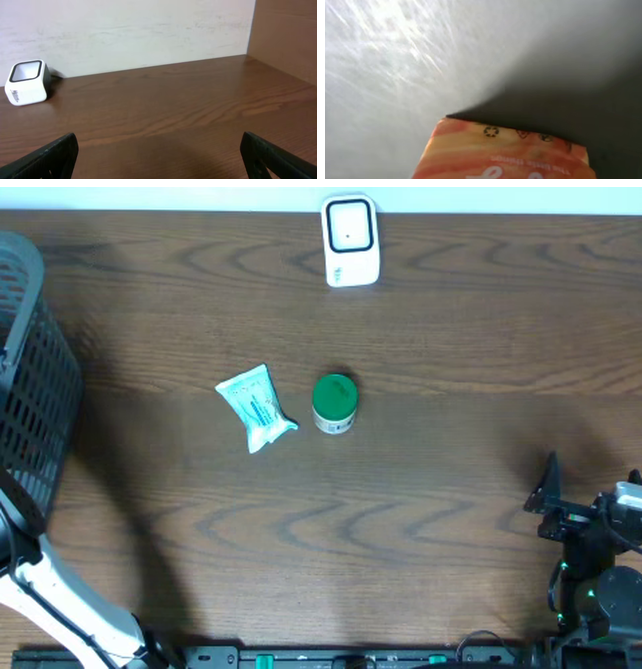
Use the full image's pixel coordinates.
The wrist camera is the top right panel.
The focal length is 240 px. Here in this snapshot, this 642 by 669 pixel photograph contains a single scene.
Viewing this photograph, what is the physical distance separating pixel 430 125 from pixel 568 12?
0.057 meters

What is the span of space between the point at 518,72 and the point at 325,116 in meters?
0.073

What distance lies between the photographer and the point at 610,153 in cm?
7.9

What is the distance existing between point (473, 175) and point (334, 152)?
0.223 feet

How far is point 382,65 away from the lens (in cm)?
7.8

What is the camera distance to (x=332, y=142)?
0.323 ft

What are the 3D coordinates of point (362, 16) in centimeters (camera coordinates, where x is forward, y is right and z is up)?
(7.2, -3.3, 2.0)

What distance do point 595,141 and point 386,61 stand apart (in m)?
0.072

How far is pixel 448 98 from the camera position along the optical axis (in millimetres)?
79

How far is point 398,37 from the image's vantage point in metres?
0.072

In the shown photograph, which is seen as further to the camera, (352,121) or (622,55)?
(352,121)

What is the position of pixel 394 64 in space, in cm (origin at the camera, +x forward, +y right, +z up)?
(7.7, -2.7, 0.7)

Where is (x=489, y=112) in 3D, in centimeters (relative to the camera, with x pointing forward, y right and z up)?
(7.9, 0.2, -0.8)

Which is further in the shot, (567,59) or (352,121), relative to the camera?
(352,121)

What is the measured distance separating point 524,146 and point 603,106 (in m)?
0.027

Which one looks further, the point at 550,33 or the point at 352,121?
the point at 352,121

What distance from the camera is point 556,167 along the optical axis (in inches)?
2.66

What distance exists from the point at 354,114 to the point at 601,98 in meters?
0.084

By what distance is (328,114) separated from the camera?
0.092 metres

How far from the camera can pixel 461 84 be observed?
76mm

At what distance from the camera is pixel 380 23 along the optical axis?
7.2 cm
